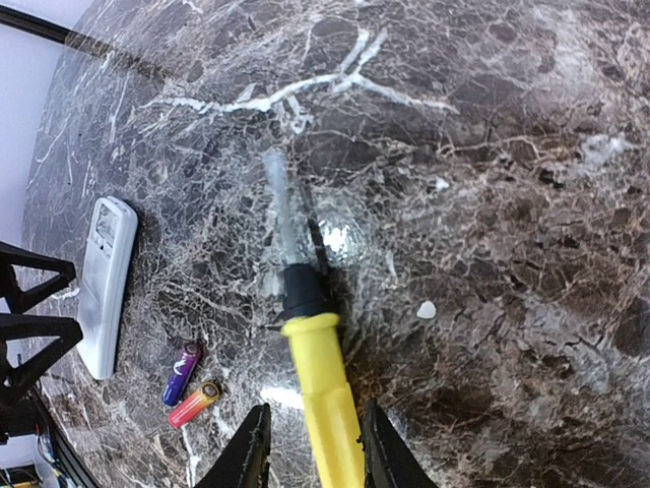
Query: teleop check: sideways distance from claw to the screwdriver near (310, 327) in centimetres?
Result: Left 0.2 centimetres
Query: How far off is the battery near (190, 355) from whoever took this picture in centimetres?
Result: 15.8 centimetres
Query: tcp to the screwdriver near (310, 327) along the approach axis, how far
Report lengths in centimetres.
Result: 2.9 centimetres
Query: aim check on the battery near (190, 355), tolerance 4 centimetres
True or false?
Result: False
Query: How far does the arm still need to advance before the fingertips are even with the white remote control near (114, 226) in centimetres?
Result: 12.7 centimetres
